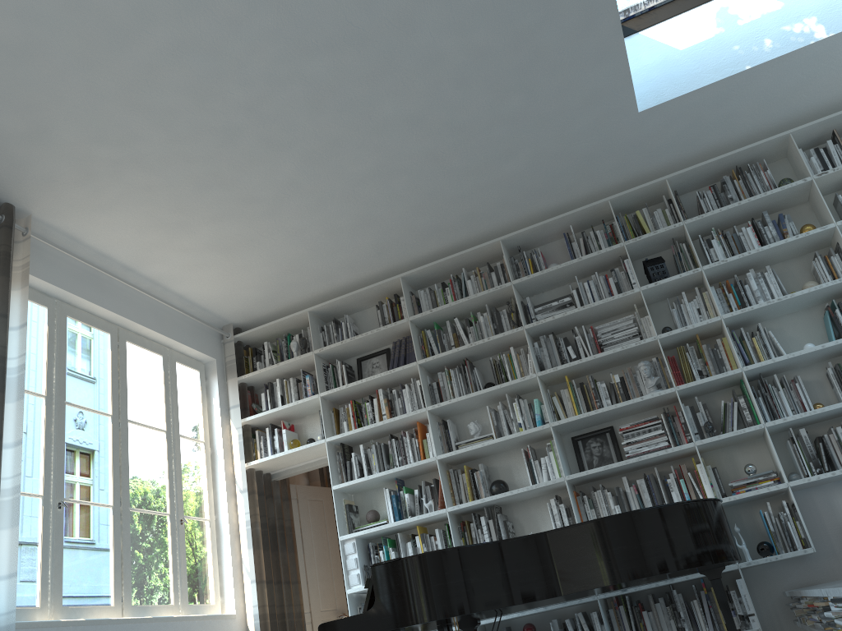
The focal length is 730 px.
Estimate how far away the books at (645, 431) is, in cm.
486.5
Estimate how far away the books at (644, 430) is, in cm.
487.2
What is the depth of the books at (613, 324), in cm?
518.4
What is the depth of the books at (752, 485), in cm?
446.4
